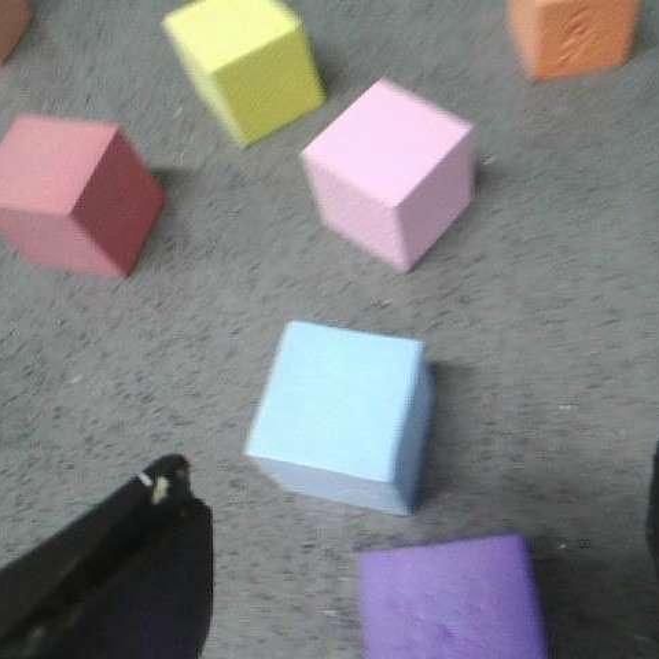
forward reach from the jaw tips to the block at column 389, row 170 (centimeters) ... 23.0
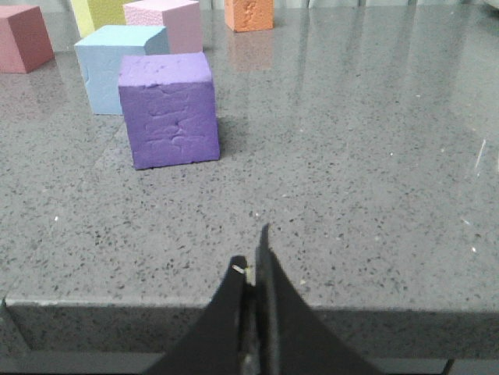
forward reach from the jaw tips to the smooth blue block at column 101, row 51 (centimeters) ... 22.7
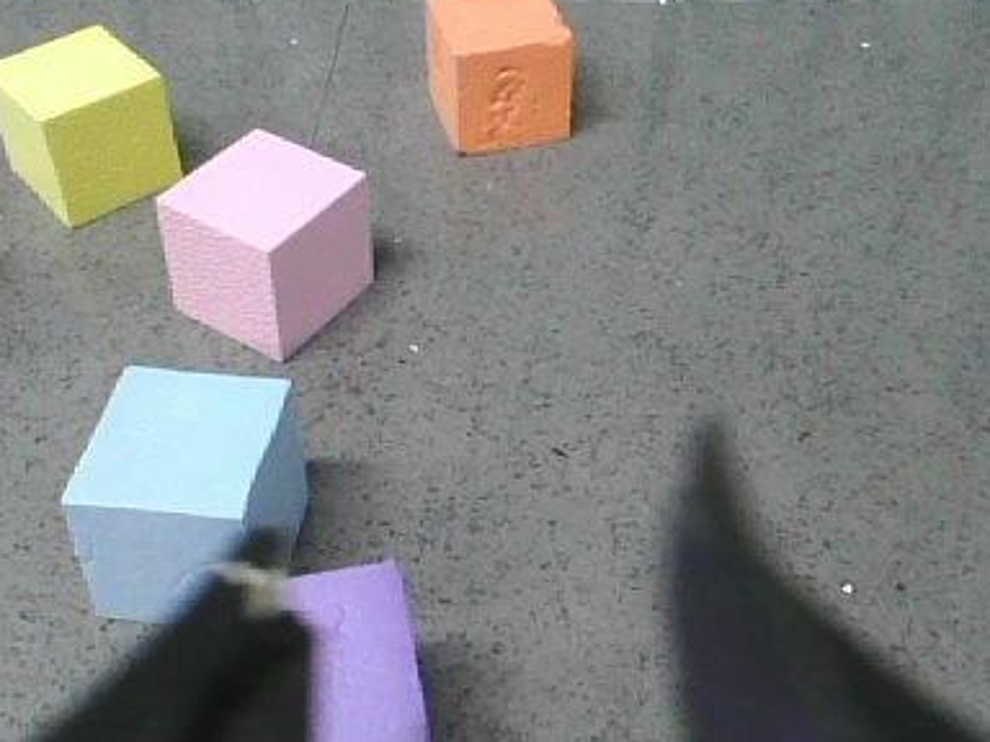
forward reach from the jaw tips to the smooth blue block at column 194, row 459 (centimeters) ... 25.6
